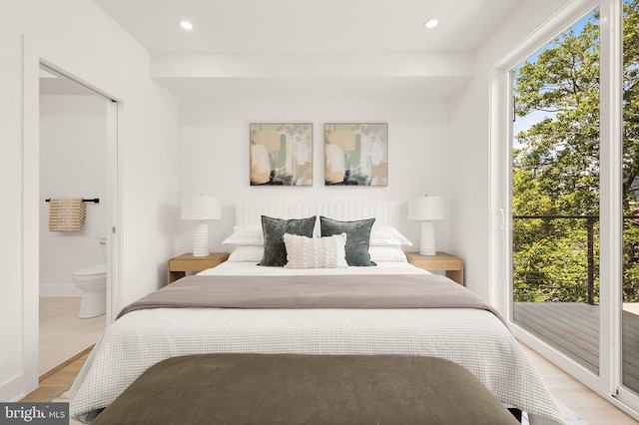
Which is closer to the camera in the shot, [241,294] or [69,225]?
[241,294]

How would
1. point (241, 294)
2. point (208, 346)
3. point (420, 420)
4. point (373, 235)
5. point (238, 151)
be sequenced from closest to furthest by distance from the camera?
point (420, 420) < point (208, 346) < point (241, 294) < point (373, 235) < point (238, 151)

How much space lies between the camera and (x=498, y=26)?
2.79 m

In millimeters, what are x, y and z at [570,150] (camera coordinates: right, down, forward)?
(1725, -429, 2213)

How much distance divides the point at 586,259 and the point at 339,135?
2.56 m

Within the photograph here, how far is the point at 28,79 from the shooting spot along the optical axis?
75.9 inches

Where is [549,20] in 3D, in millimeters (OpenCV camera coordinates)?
(1570, -1311, 2197)

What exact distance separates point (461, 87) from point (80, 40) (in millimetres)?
3501

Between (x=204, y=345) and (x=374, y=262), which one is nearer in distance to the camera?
(x=204, y=345)

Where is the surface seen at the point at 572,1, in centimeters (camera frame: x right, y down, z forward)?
(157, -131, 200)

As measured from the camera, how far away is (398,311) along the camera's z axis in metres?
1.57

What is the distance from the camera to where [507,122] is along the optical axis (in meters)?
2.84

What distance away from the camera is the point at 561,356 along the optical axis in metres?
2.23

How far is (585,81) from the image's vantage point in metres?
2.11

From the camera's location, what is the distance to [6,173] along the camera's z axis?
181 centimetres

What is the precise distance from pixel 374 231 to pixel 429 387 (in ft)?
7.47

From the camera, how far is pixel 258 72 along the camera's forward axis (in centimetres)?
325

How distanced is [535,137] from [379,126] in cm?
165

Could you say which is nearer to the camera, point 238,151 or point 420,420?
point 420,420

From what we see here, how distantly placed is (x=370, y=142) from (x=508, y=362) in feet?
9.32

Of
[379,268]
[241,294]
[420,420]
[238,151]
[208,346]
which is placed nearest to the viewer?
[420,420]

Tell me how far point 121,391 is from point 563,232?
283 centimetres

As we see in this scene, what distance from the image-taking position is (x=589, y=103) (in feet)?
6.77
